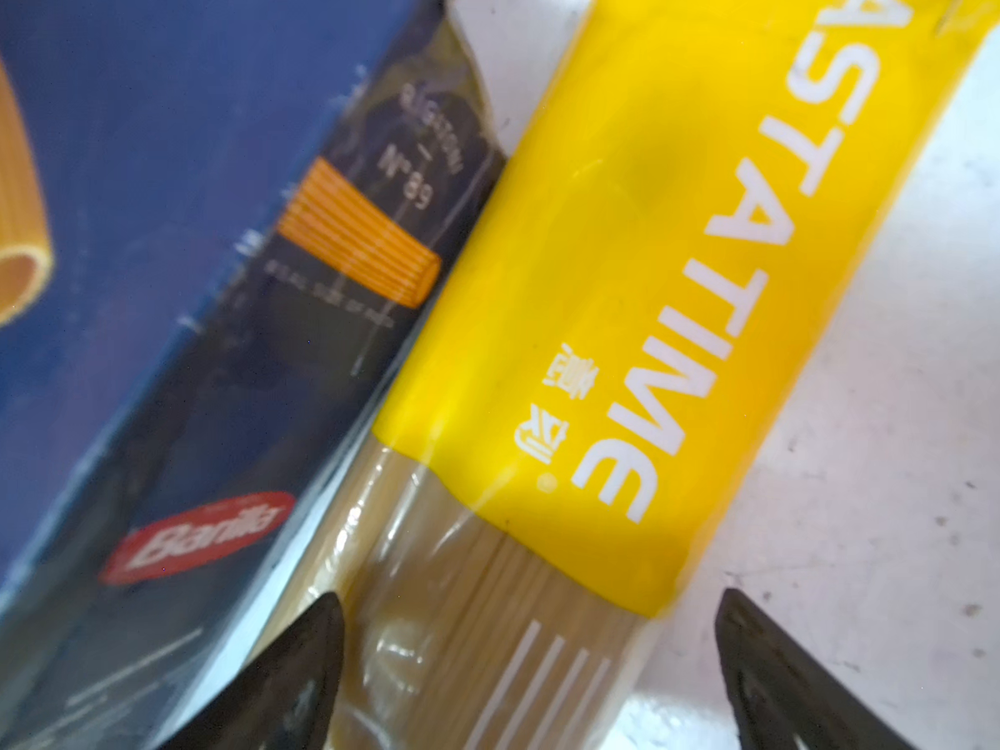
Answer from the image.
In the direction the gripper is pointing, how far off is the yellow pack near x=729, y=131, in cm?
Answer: 3.2 cm
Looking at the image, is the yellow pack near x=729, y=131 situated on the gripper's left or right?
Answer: Right
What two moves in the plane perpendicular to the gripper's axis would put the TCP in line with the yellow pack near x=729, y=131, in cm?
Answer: 4.2 cm right; 9.0 cm up
